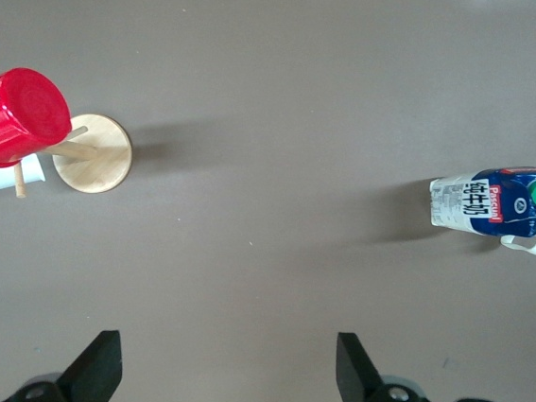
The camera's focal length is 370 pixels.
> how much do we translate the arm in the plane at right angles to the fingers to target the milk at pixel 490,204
right by 31.4 cm, up by 5.0 cm
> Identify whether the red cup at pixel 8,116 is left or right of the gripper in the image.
left
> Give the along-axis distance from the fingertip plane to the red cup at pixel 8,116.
14.1 cm
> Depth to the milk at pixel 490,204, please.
46.3 cm
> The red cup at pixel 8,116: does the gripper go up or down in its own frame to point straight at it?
up
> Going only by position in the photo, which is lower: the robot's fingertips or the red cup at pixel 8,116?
the robot's fingertips
